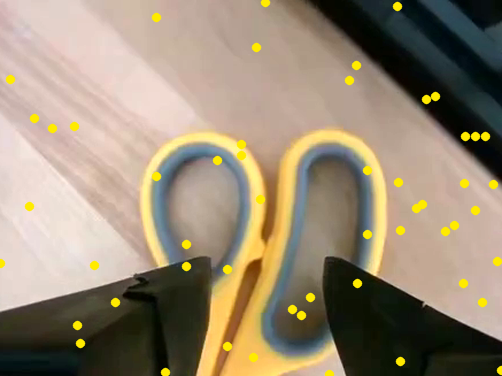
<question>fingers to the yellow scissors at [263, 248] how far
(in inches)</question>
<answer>0.3 inches</answer>
